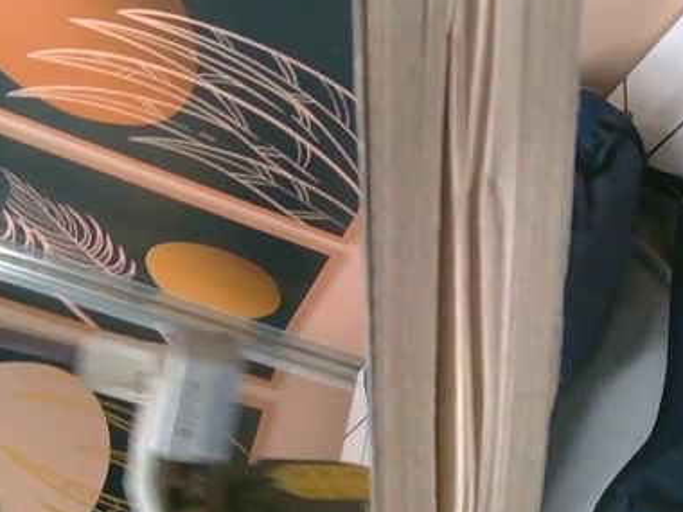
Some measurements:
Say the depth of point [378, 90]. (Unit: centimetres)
Estimated at 4.8 centimetres.
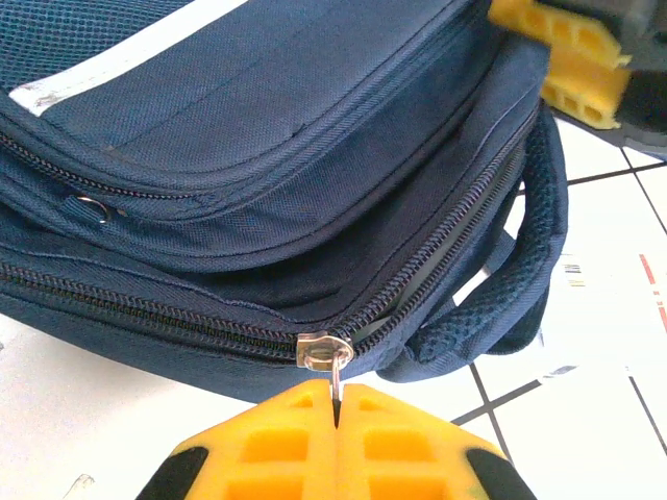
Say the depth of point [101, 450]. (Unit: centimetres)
Estimated at 13.6 centimetres.
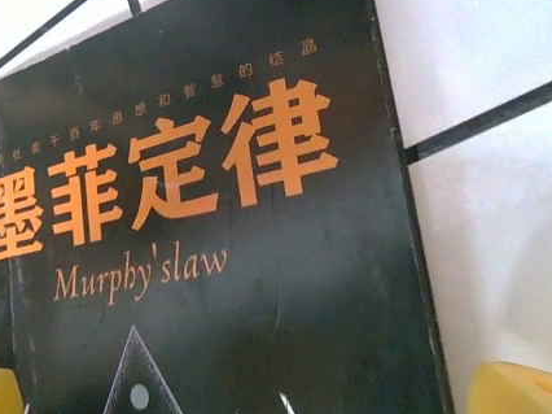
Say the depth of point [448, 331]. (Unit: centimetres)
Estimated at 11.4 centimetres.
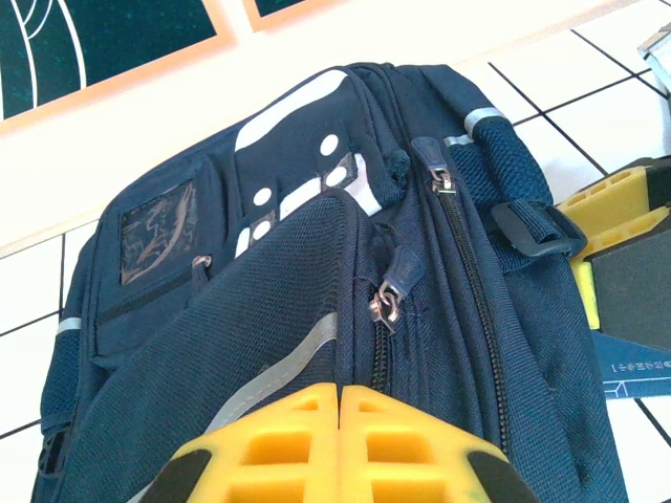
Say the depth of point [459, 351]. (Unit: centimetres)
Estimated at 12.2 centimetres.
